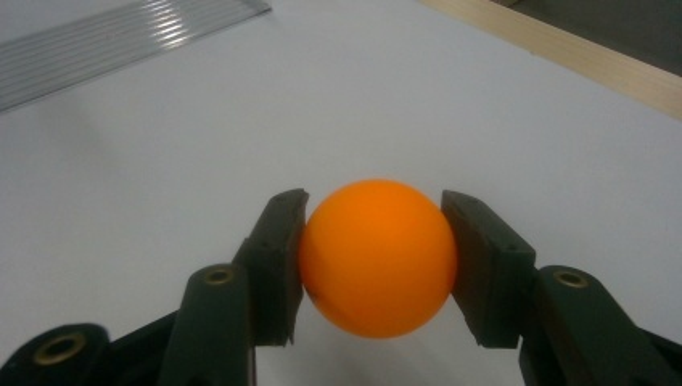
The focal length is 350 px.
Tell me the distance between the camera and the white sheet located at (242, 121). I need it in inches. Answer in a sentence.
Answer: The z-distance from the camera to the white sheet located at (242, 121) is 8.7 inches.
What is the depth value of the ball located at (378, 258), in inches? Answer in a sentence.
Answer: Seen from the camera, the ball located at (378, 258) lies at a depth of 2.8 inches.
Please estimate how far the ball located at (378, 258) lies from the white sheet located at (242, 121). I need it in inches. Answer in a sentence.
Answer: The 3D distance between the ball located at (378, 258) and the white sheet located at (242, 121) comes to 6.9 inches.
quick q: the surface at (573, 147) under 5 inches from the cam? Yes or no?
Answer: No
Need the farther of the surface at (613, 150) and the surface at (478, 230) from the camera. Answer in a sentence.
Answer: Between the surface at (613, 150) and the surface at (478, 230), the one lying at greater depth is the surface at (613, 150).
From where this photo was taken, how far away is the surface at (256, 66), in inches? Answer in a sentence.
Answer: Looking through the camera, the surface at (256, 66) is about 10.1 inches away.
Has the surface at (550, 362) got more than 4 inches of space between it and the camera? Yes or no?
Answer: No
